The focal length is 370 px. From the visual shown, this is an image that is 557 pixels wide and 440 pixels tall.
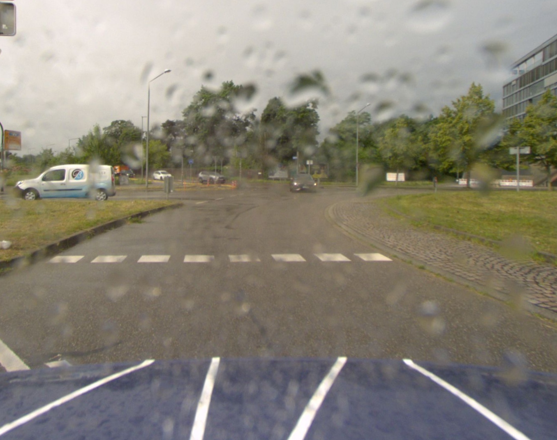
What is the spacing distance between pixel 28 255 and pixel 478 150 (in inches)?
2162

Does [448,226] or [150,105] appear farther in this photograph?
[150,105]

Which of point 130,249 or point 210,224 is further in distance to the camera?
point 210,224

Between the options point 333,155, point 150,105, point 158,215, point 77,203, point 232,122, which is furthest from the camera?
point 232,122

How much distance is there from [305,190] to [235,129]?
52.3 meters

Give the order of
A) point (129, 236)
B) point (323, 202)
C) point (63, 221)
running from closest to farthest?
1. point (129, 236)
2. point (63, 221)
3. point (323, 202)

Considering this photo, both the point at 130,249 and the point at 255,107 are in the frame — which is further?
the point at 255,107

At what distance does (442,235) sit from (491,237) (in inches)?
36.0

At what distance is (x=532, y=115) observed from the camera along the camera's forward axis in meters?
52.6

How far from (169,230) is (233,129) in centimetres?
6731

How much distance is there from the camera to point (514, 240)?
8.22m

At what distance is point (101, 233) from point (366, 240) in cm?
621

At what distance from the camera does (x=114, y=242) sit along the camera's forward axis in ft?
26.9

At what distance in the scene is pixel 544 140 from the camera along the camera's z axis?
50.1 m

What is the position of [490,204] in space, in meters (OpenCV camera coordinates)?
(8.30, -0.76, 16.83)

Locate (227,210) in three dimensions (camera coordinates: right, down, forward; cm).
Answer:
(-206, -37, 1444)

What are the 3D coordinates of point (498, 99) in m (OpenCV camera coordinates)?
(26.40, -15.17, 49.84)

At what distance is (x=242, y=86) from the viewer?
71.3m

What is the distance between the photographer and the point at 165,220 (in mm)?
11664

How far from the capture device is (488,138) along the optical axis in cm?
4741

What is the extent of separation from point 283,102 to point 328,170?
46.5 feet

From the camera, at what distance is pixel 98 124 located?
3508cm

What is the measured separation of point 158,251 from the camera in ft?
24.1
